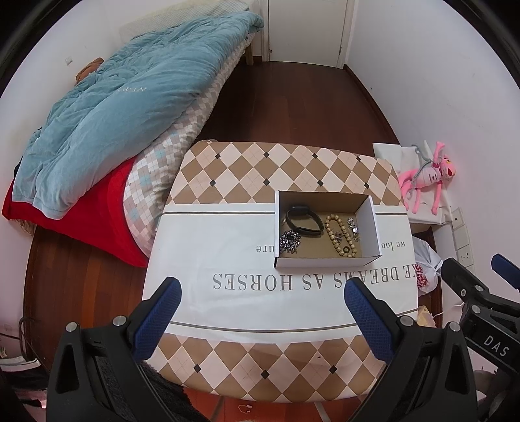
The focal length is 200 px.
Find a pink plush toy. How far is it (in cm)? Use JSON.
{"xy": [418, 179], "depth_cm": 68.4}
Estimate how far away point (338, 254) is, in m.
0.36
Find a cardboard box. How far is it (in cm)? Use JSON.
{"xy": [329, 201], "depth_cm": 35.8}
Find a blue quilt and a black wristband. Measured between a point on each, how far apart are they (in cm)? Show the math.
Blue quilt: pixel (112, 115), depth ≈ 34.3 cm
Black wristband: pixel (296, 210), depth ≈ 36.9 cm
Difference in the image plane ≈ 50.1 cm
Depth difference = 36.9 - 34.3 = 2.6 cm
Total distance = √(difference in the image plane² + depth difference²) = √(50.1² + 2.6²) = 50.2 cm
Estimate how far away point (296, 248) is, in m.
0.36
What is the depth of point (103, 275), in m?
0.76
